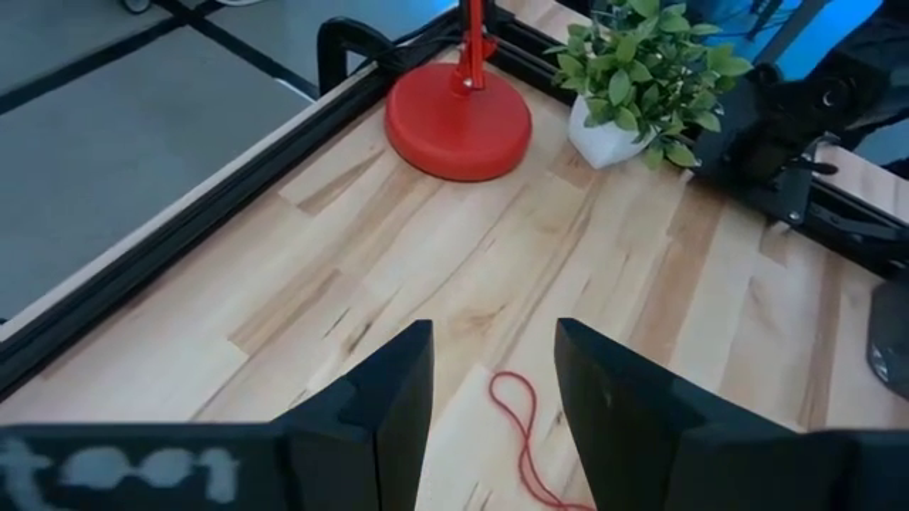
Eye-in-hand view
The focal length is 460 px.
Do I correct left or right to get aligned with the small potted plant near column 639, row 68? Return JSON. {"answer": "right"}
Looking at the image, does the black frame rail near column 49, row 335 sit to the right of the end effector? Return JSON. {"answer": false}
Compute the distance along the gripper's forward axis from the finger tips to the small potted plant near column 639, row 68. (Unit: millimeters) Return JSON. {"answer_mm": 300}
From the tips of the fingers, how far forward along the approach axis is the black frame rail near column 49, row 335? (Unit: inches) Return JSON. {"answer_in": 6.3}
